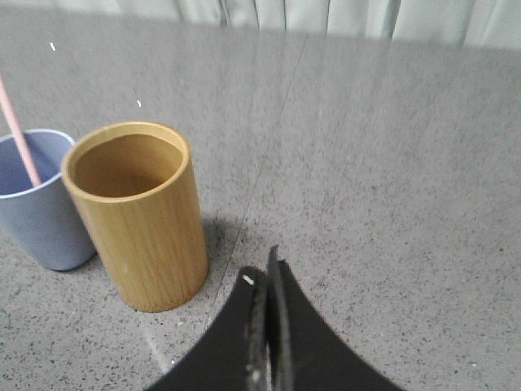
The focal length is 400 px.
> will need to grip the cup @ column 129, row 179, how wide is it
About 7.7 centimeters.
> From the image, estimate how long the cup @ column 129, row 179 really is.
About 14.9 centimeters.
